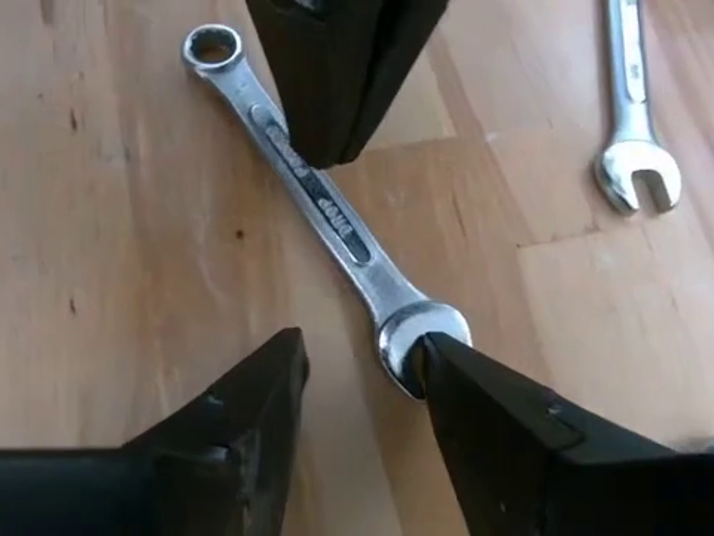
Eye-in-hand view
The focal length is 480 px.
How far from the camera would you say the silver wrench at (319, 203) is?
a. 11.4 cm
b. 7.5 cm
a.
depth from camera for point (122, 454)
a. 6.8 cm
b. 3.4 cm
c. 13.6 cm
b.
The silver wrench at (319, 203) is how far from point (463, 462)?
a. 6.3 cm
b. 13.5 cm
c. 3.0 cm
a.
How far away does point (513, 486) sit from the point where this was shot?
a. 10.8 cm
b. 7.0 cm
b.
Estimate how far from the lens point (656, 331) is.
a. 17.6 cm
b. 11.9 cm
b.
Find the depth of point (548, 140).
a. 2.8 cm
b. 6.0 cm
c. 13.2 cm
c.
